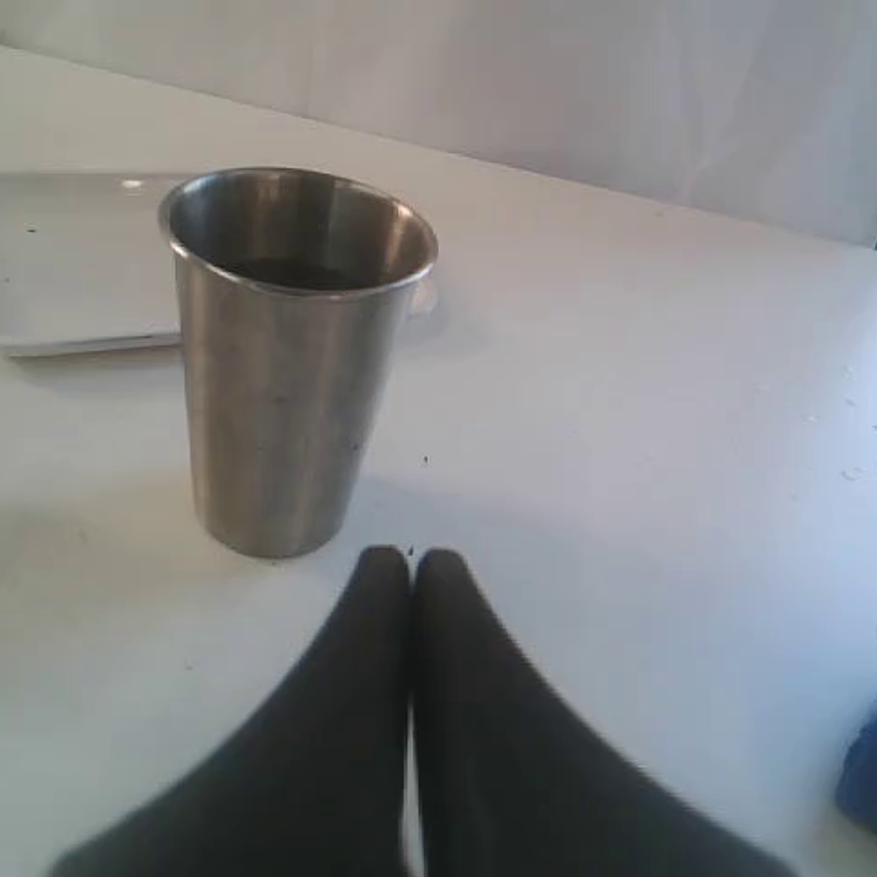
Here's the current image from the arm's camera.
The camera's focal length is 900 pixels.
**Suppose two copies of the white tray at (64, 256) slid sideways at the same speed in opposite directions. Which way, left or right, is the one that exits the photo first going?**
left

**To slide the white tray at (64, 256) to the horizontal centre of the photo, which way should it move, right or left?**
right

